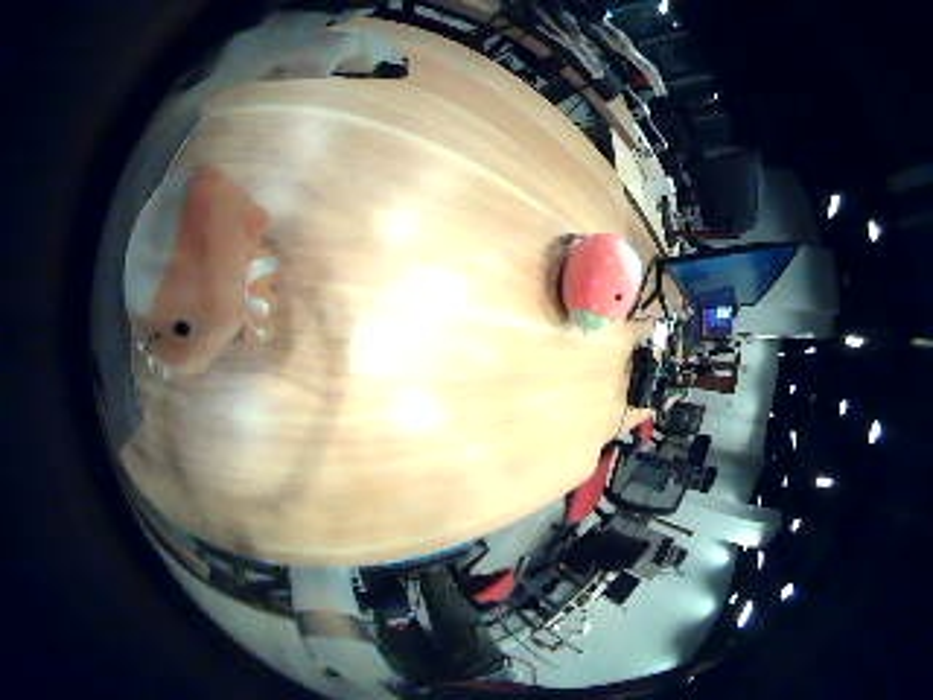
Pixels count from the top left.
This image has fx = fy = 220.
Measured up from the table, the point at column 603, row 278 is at 0.074 m.
